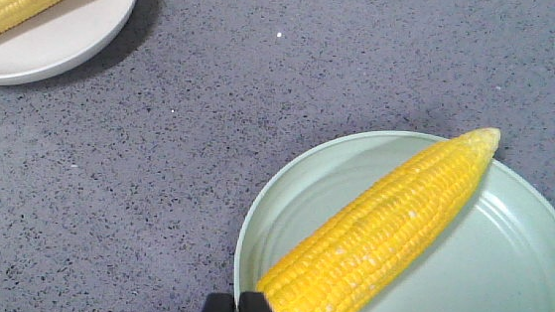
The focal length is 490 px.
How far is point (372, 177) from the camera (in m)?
0.324
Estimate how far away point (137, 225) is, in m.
0.324
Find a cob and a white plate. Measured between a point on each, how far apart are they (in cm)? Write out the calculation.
Cob: pixel (322, 283), depth ≈ 24.9 cm
White plate: pixel (57, 40), depth ≈ 39.7 cm
Offset in the image plane ≈ 25.4 cm
Depth offset = 39.7 − 24.9 = 14.8 cm
Straight-line distance = √(offset in the image plane² + depth offset²) = √(25.4² + 14.8²) = 29.4 cm
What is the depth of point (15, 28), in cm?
40.5
